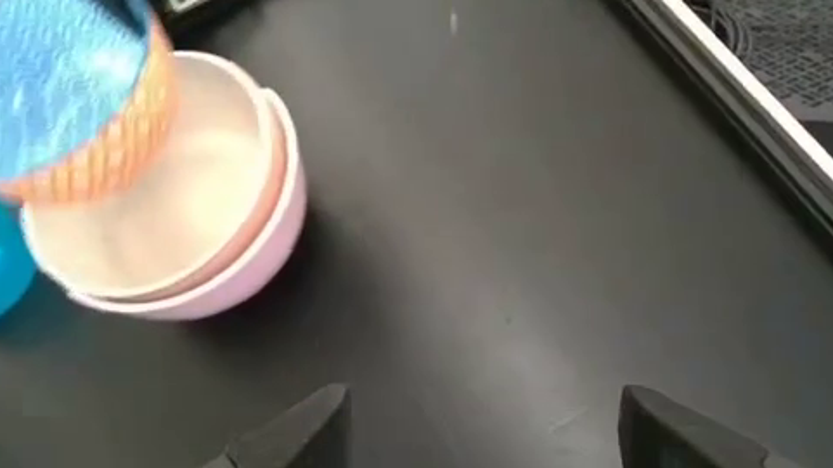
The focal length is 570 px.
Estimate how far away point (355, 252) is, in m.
0.442
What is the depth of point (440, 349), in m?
0.405
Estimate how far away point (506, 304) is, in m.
0.410
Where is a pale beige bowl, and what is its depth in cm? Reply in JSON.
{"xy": [135, 245], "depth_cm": 39.9}
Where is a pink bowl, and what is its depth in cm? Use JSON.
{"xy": [239, 283], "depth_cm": 36.4}
